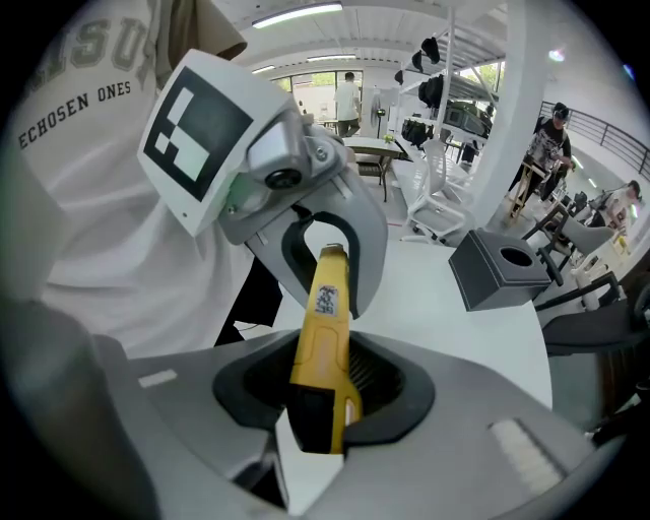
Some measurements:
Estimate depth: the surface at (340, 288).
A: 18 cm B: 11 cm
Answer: B
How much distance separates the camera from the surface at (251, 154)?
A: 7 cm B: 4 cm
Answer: A
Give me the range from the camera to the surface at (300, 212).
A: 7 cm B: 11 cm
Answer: B
